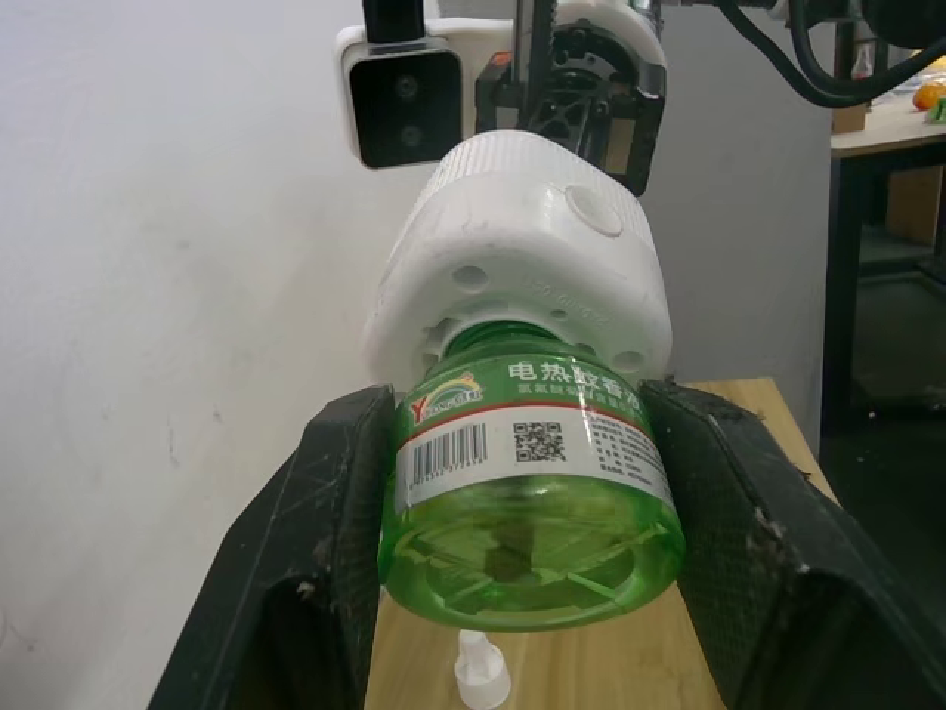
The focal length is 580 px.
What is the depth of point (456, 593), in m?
0.081
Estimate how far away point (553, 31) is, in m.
0.167
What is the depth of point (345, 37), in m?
0.177
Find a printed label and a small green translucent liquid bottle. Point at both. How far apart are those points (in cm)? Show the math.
Printed label: pixel (504, 417), depth ≈ 7.3 cm
Small green translucent liquid bottle: pixel (529, 516), depth ≈ 6.9 cm
Offset in the image plane ≈ 1.2 cm
Depth offset = 7.3 - 6.9 = 0.4 cm
Distance = √(offset in the image plane² + depth offset²) = √(1.2² + 0.4²) = 1.3 cm
